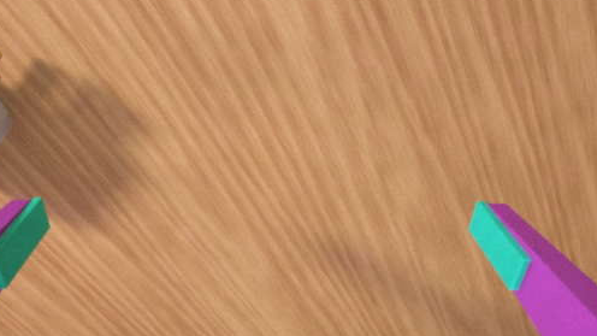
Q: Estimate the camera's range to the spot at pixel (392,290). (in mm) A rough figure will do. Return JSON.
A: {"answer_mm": 185}
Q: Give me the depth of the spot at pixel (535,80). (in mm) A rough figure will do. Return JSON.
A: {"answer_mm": 136}
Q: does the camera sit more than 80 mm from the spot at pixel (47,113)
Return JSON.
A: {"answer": true}
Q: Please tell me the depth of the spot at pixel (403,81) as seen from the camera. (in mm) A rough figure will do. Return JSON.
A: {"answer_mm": 134}
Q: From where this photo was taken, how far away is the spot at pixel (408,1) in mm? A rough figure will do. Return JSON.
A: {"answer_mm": 121}
